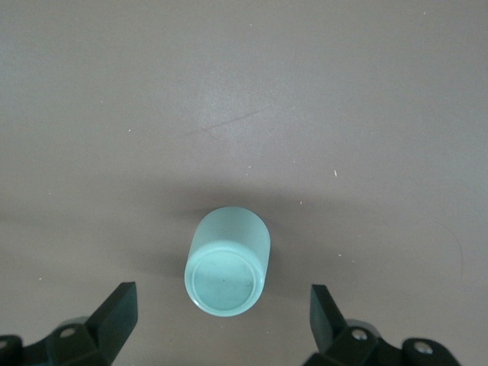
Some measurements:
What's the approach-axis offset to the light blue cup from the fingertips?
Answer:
~0.038 m
